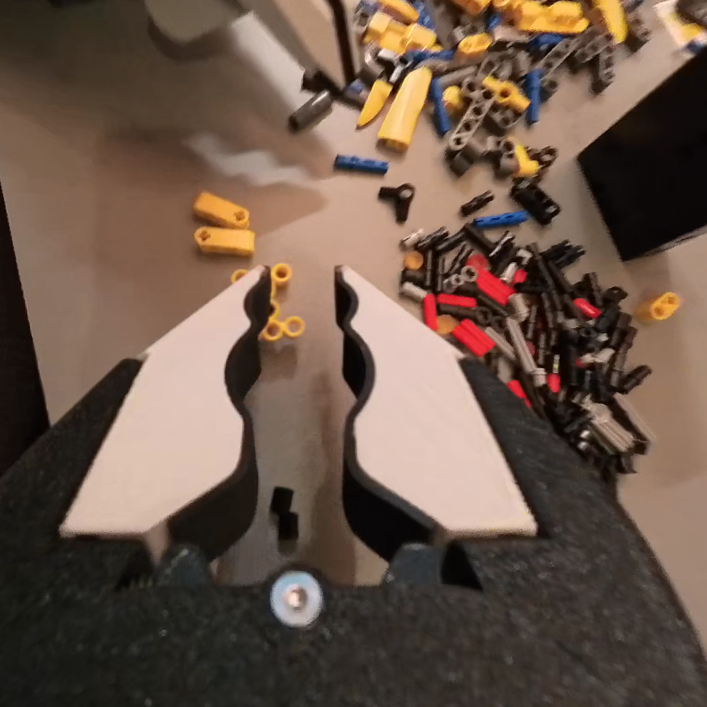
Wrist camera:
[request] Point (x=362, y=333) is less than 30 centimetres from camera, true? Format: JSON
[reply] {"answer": true}
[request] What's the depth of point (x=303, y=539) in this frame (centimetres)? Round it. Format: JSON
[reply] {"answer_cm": 17}
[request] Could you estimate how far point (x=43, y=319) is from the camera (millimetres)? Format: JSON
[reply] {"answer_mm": 160}
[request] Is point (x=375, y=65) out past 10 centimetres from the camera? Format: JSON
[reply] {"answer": true}
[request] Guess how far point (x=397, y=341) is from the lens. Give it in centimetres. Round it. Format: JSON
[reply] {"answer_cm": 10}
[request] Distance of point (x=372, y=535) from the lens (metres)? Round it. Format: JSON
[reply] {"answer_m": 0.08}
